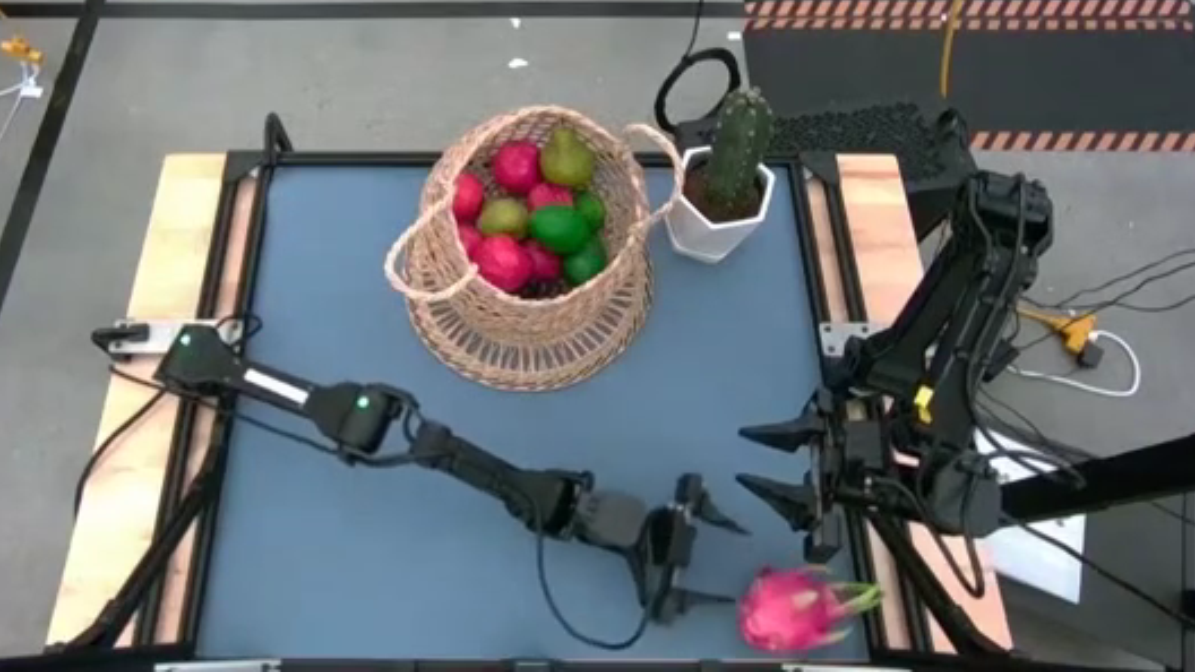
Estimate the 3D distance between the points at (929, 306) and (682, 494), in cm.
36.3
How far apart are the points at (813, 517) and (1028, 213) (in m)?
0.375
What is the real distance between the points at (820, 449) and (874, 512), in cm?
7.6
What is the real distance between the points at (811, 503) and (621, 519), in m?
0.209
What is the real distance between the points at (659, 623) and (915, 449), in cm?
34.9
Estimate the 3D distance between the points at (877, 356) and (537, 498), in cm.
45.1
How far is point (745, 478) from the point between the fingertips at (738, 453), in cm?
3.2
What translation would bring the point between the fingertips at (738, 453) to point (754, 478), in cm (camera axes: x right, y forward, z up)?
0.7, -2.8, -1.8
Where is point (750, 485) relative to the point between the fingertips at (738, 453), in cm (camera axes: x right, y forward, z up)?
0.5, -2.3, -2.6
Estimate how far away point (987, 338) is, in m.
0.707
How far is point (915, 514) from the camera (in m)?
0.706
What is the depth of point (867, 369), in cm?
89.5
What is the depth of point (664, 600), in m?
0.839
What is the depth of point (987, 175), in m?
0.744
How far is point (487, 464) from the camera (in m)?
0.847
